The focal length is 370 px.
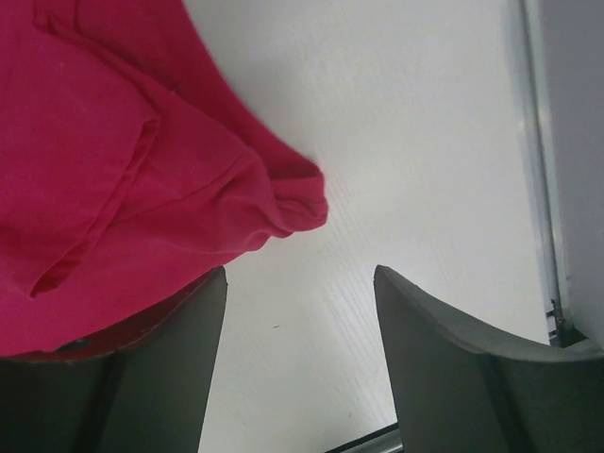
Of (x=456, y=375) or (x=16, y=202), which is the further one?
(x=16, y=202)

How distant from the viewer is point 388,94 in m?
0.23

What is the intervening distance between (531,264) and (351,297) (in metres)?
0.16

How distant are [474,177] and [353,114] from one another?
10.6cm

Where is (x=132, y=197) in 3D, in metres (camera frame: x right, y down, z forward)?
(-0.106, -0.020, 0.229)

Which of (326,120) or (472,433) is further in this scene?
(326,120)

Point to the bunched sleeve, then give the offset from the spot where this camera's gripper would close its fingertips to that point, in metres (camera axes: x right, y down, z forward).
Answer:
[283,203], offset (-0.010, -0.035, 0.090)

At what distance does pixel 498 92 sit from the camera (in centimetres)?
24.2

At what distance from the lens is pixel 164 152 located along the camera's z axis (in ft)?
0.71

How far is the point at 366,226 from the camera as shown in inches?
10.56

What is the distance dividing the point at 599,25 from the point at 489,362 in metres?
0.25

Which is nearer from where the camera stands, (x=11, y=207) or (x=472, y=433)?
(x=472, y=433)

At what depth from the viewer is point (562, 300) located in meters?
0.36

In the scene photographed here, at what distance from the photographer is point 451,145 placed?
0.25 m

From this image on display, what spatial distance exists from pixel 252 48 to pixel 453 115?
0.14 metres

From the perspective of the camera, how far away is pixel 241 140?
0.22 meters

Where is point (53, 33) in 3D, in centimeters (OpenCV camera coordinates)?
(-12.9, -10.2, 18.9)

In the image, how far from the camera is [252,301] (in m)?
0.29
